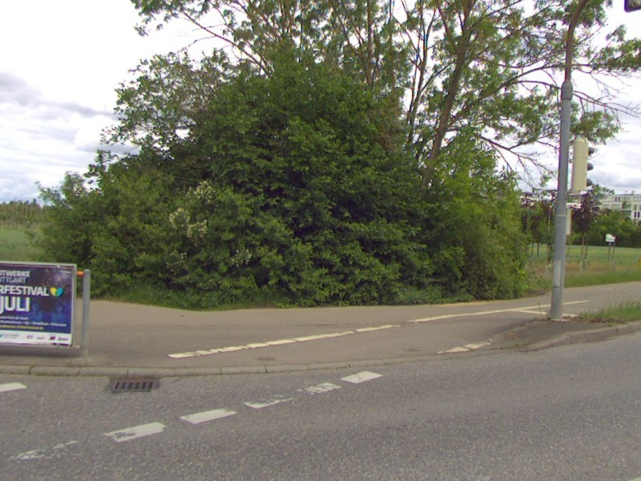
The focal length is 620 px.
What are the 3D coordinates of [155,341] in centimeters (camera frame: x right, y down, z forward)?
(-220, 130, 824)

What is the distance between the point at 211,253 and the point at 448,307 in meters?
5.25

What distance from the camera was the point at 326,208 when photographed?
522 inches

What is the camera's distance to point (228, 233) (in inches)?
504

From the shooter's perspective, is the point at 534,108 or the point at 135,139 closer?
the point at 135,139

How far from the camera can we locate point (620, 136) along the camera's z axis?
17637 mm

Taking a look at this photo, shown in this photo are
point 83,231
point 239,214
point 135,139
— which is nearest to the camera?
point 239,214

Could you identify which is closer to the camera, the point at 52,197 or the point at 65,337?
the point at 65,337

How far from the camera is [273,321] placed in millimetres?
10729

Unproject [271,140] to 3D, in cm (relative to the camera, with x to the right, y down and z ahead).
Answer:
(-109, -211, 1369)

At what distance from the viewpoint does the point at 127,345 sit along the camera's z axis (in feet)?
25.7

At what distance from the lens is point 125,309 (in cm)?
1151

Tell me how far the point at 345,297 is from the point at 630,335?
6184mm

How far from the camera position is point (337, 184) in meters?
13.8

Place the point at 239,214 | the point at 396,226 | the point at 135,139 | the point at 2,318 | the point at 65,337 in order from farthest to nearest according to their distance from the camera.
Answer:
1. the point at 135,139
2. the point at 396,226
3. the point at 239,214
4. the point at 65,337
5. the point at 2,318

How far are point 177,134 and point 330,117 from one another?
369cm

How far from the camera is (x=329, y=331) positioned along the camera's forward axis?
376 inches

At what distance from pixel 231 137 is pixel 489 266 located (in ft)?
26.0

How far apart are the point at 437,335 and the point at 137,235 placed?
7.65 metres

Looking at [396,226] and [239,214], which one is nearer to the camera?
[239,214]

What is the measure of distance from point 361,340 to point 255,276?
5.24 metres

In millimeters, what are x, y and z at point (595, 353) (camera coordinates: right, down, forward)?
(3612, 1438, 8350)

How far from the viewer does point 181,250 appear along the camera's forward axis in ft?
45.8
